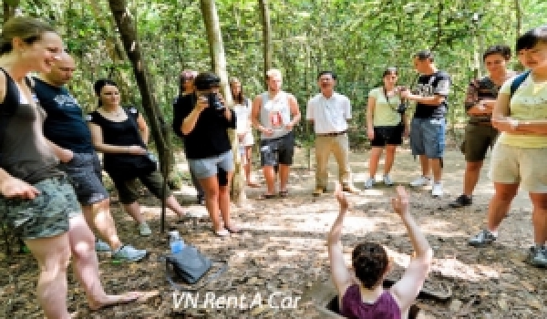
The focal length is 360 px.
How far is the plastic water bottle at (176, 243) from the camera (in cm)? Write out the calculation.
Opposite edges: (175, 229), (175, 253)
True size ~ 21.2 cm
Size in the image = 253 - 229 = 24 px
Depth = focal length * true size / size in the image = 360 * 21.2 / 24 = 318.0 cm
